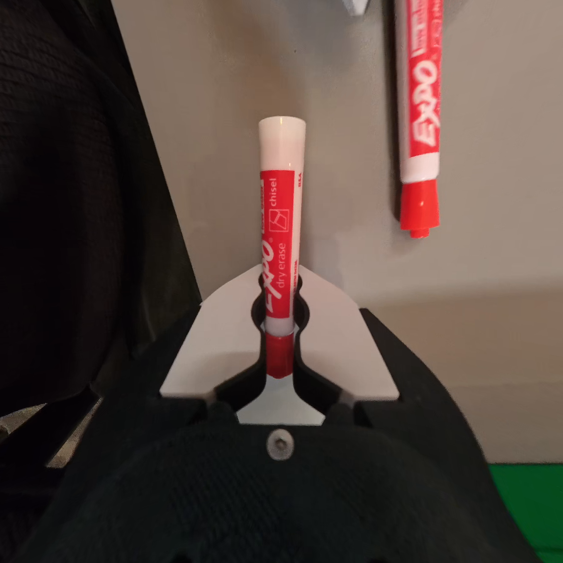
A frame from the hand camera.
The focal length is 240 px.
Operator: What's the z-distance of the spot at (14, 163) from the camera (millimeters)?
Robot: Around 129 mm
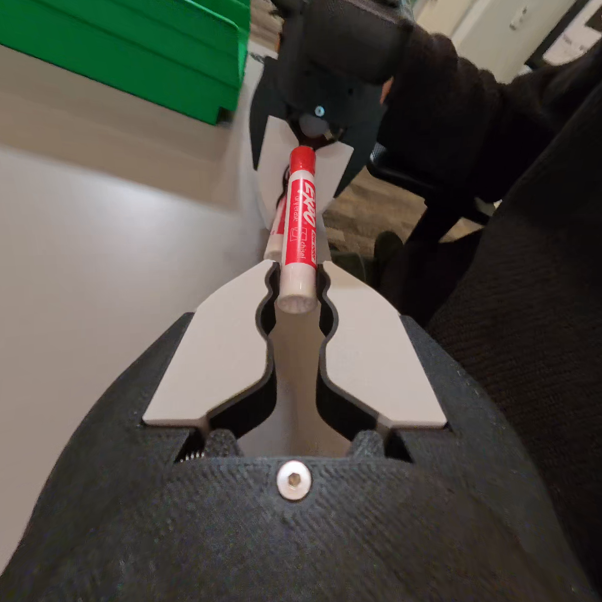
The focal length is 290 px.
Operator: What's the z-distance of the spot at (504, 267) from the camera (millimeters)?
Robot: Around 246 mm
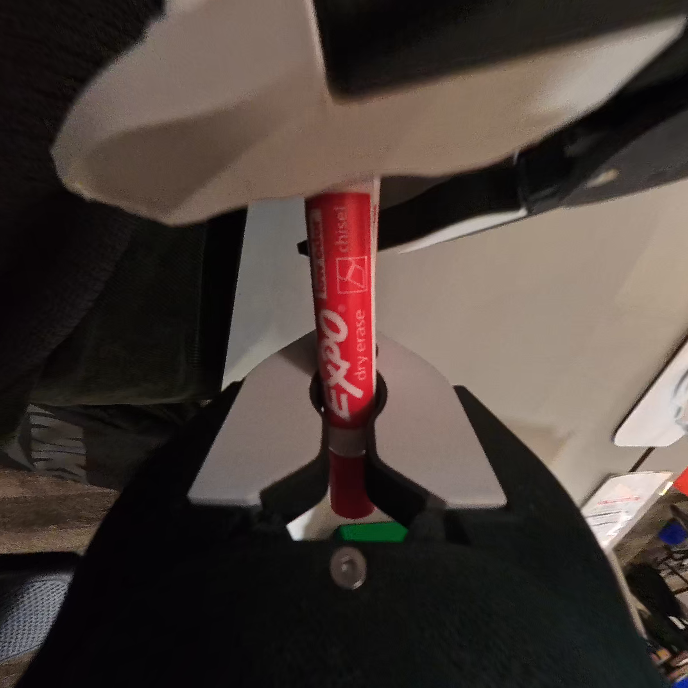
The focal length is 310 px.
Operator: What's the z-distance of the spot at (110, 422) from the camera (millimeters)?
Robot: Around 716 mm
